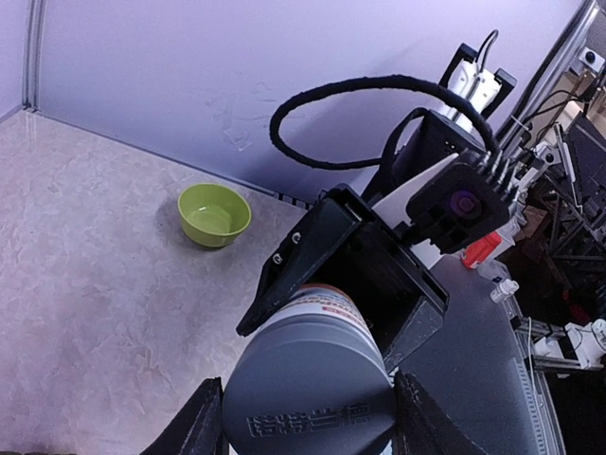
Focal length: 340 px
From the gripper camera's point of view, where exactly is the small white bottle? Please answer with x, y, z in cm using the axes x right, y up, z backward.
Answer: (48.9, -14.8, -70.1)
